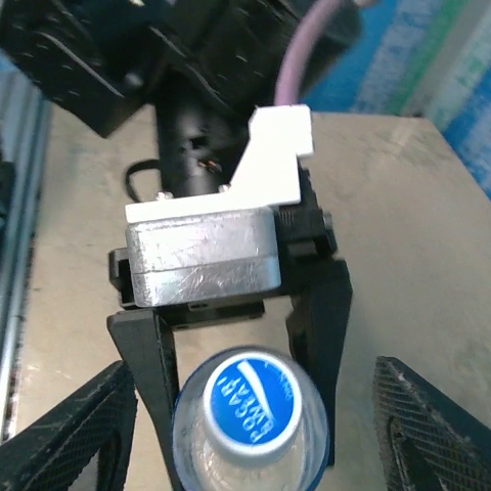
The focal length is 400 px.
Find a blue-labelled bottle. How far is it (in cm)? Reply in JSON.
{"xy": [250, 416], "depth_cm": 11.1}
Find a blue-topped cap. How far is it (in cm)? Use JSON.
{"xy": [252, 394], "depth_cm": 11.4}
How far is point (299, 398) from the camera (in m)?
0.114
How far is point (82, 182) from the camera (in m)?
0.535
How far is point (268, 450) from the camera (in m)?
0.108
